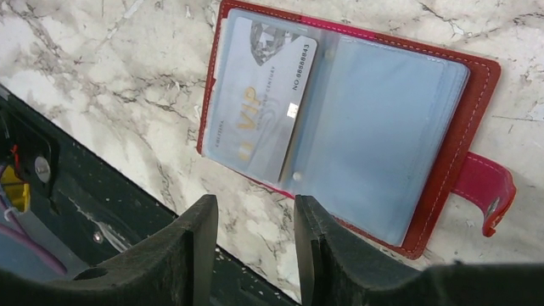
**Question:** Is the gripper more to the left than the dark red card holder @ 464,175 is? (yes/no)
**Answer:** yes

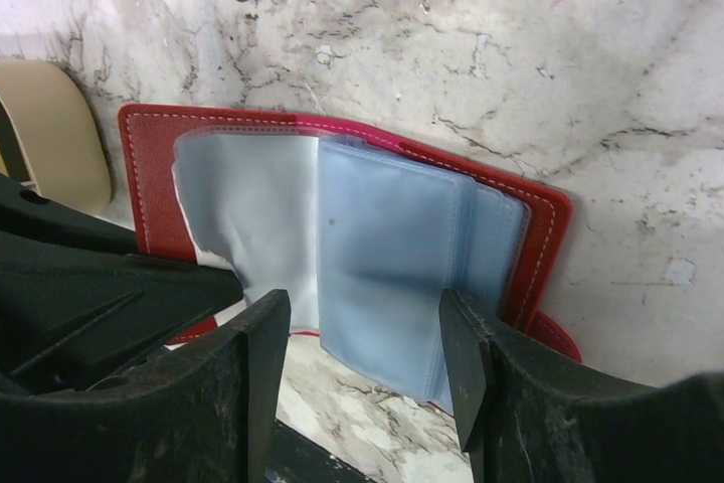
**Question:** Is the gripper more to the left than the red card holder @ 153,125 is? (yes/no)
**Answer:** no

